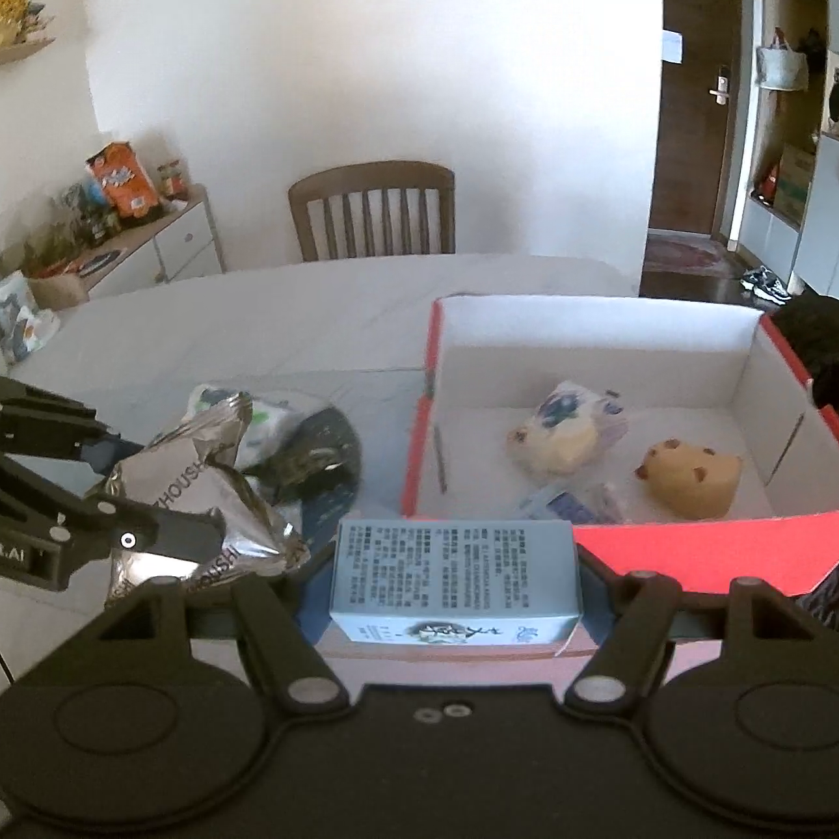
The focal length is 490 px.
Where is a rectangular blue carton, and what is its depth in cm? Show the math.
Position in the image: (456, 579)
Edge pixels: (332, 582), (579, 584)
Span in the image = sqrt((579 - 332)^2 + (584 - 582)^2) = 247 px
True span: about 5.9 cm
Distance = focal length * true span / span in the image = 490 * 5.9 / 247 = 11.7 cm
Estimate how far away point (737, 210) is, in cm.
229.3
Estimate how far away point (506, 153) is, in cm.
106.7
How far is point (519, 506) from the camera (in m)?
0.33
